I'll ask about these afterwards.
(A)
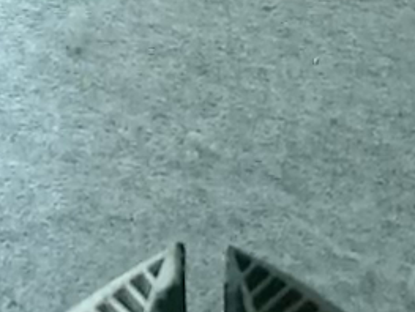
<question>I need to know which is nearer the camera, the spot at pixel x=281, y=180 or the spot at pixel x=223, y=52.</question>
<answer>spot at pixel x=281, y=180</answer>
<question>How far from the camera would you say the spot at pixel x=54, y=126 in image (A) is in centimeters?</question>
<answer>26.5</answer>
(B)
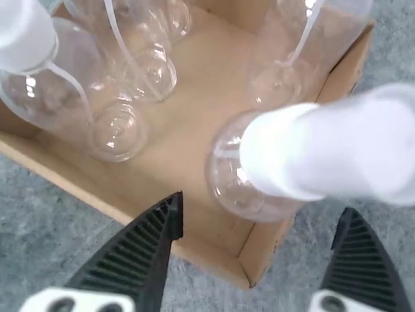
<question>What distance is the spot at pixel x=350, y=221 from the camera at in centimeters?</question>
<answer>10.7</answer>
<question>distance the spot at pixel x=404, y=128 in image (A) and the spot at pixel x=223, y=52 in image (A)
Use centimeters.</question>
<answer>8.3</answer>
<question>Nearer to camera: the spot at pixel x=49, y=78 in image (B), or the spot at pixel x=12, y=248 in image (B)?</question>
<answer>spot at pixel x=49, y=78 in image (B)</answer>
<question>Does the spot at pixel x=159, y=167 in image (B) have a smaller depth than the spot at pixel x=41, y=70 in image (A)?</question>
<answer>Yes.</answer>
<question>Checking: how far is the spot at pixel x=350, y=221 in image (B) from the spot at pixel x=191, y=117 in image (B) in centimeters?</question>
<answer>12.8</answer>
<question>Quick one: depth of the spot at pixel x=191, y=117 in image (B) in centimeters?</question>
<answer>20.4</answer>
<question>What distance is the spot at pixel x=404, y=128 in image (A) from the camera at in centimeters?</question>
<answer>28.3</answer>
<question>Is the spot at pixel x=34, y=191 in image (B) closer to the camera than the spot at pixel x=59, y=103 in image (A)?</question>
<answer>Yes.</answer>
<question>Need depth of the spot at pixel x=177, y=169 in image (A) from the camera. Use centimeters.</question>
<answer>25.6</answer>
